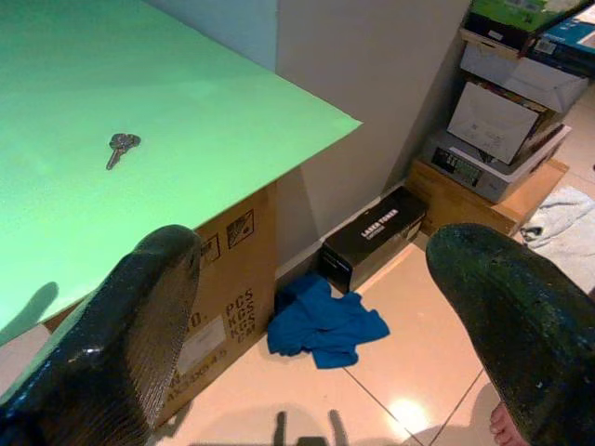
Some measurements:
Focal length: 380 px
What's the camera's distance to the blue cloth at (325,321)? 0.831 m
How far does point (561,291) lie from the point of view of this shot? 0.066 m
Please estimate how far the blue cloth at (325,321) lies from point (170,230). 0.773 m
